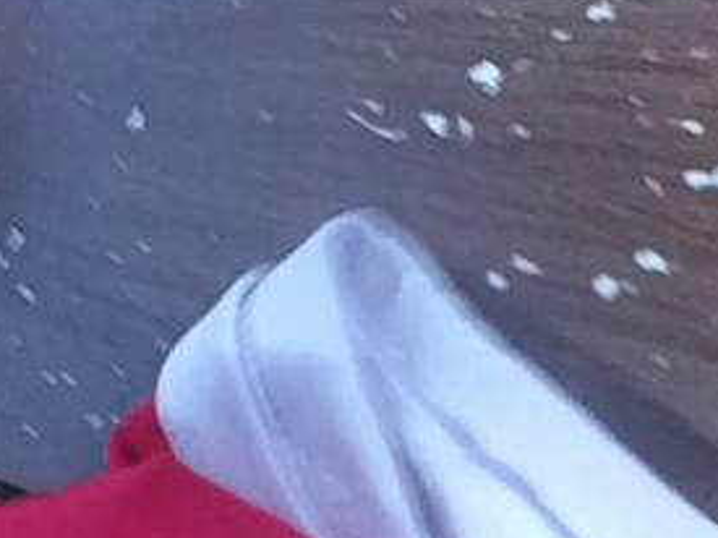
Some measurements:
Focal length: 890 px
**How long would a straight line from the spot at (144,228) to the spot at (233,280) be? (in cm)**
3.0

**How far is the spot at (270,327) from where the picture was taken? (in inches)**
4.4

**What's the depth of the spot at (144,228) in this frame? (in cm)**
16.5

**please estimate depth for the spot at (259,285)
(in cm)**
11.6

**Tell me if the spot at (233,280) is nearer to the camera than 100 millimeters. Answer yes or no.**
no

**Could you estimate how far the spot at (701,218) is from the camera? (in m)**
0.094

